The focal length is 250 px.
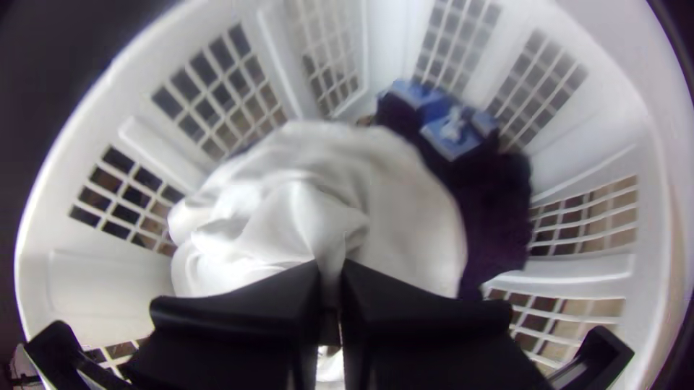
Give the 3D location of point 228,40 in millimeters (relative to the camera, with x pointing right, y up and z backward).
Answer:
(-85, 135, -167)

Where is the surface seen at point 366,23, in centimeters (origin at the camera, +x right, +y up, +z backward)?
(4.9, 23.0, -26.3)

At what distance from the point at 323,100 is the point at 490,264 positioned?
27.7 cm

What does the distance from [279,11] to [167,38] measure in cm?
10.7

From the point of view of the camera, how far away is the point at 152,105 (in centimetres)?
15.0

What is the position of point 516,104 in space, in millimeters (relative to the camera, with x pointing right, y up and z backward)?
(249, 128, -245)

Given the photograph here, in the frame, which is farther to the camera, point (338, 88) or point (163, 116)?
point (338, 88)

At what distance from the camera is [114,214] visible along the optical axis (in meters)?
0.162

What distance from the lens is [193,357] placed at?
0.107ft

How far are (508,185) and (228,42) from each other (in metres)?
0.326

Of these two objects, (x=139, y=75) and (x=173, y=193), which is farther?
(x=173, y=193)

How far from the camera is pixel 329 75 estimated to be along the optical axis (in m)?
0.286

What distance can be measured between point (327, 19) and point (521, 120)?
0.283m

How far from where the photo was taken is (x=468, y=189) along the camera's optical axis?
23.3cm

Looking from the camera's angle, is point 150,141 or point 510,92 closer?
point 150,141

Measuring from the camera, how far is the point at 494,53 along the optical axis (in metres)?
0.214

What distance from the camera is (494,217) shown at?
224 mm

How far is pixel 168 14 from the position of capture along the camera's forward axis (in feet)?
0.374

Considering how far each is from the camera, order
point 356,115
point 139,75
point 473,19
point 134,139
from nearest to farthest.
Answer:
point 139,75 < point 134,139 < point 473,19 < point 356,115

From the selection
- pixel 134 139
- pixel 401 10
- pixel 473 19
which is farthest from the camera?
pixel 401 10

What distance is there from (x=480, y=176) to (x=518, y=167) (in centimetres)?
8.7

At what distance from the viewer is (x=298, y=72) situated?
0.247 m

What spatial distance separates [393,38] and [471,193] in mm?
227
